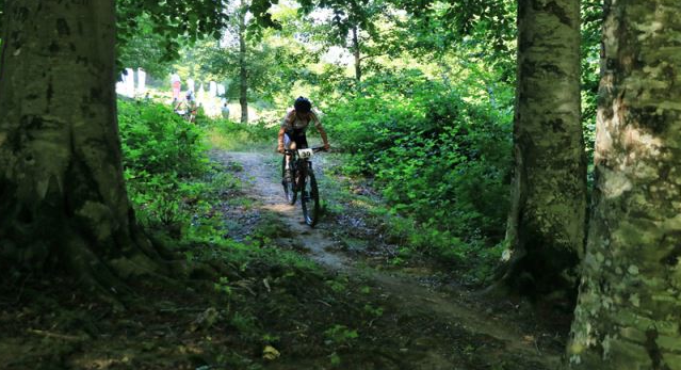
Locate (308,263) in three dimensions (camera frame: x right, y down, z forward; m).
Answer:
(-0.39, 0.96, 7.20)

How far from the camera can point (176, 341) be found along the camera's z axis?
3.91 metres

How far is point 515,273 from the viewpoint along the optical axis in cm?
674

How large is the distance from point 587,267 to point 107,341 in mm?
2846

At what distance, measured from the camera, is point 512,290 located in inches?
263

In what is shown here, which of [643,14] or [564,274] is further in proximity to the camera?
[564,274]

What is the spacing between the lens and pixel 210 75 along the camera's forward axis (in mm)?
29662

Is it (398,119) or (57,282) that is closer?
(57,282)

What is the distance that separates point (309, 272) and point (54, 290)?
282cm

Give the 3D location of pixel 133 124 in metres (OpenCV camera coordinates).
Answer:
(-4.84, -1.43, 14.00)

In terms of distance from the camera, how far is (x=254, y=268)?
20.0ft

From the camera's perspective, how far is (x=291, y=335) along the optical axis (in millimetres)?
4531

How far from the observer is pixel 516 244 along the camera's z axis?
6925 millimetres

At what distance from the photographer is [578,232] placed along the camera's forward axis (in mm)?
6579

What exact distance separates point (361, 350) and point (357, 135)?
13.2m

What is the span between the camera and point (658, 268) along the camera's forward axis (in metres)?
2.74

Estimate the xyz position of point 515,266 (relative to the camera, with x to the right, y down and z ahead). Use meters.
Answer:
(2.03, 0.94, 6.76)

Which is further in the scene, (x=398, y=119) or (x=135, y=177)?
(x=398, y=119)

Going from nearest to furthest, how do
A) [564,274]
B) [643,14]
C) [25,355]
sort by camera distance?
[643,14], [25,355], [564,274]

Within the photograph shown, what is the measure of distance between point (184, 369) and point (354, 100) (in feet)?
59.6

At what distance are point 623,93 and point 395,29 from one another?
865 inches

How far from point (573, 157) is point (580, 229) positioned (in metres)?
0.83

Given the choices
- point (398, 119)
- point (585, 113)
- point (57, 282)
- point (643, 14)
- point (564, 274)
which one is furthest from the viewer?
point (398, 119)
